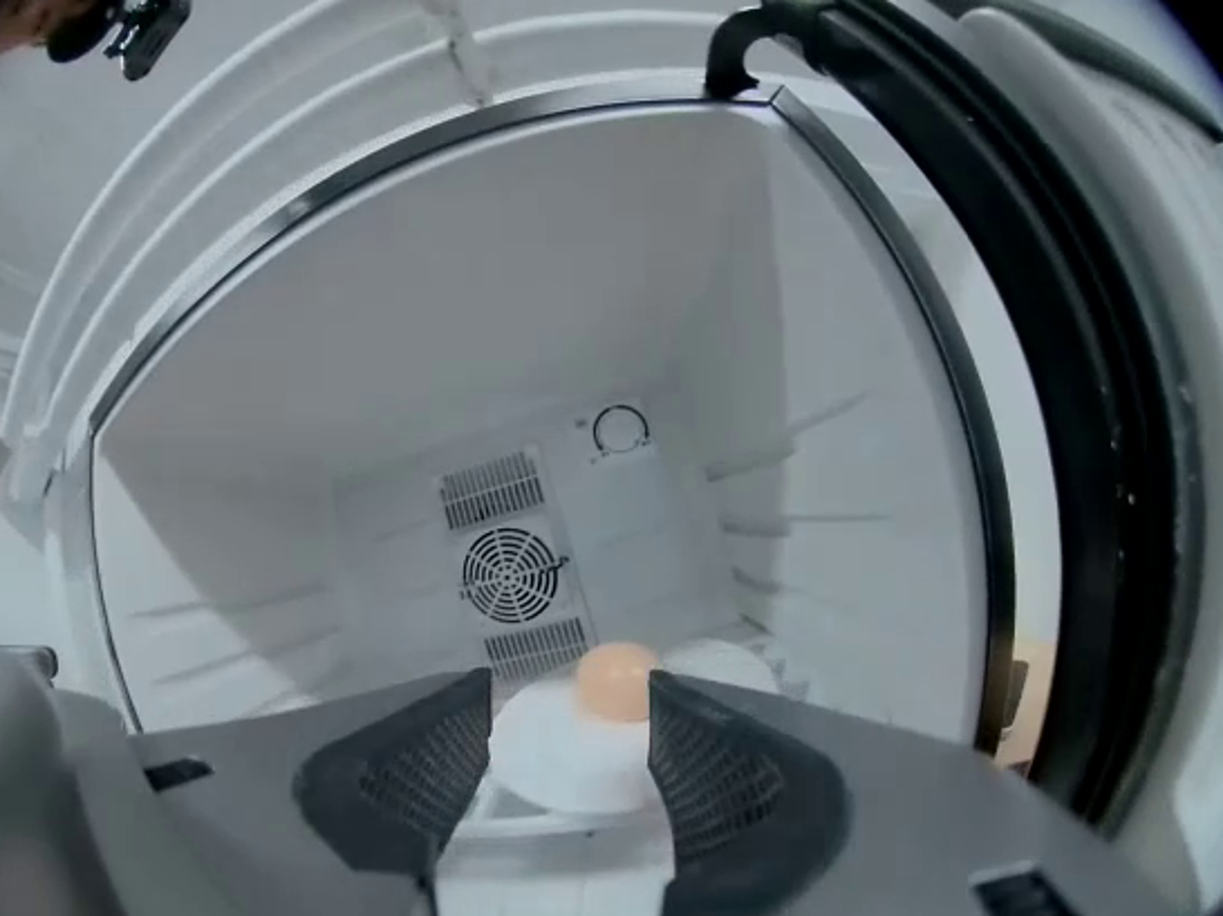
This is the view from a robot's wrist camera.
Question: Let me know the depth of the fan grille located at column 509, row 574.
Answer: Depth: 27.5 cm.

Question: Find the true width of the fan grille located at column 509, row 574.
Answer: Best guess: 8.3 cm.

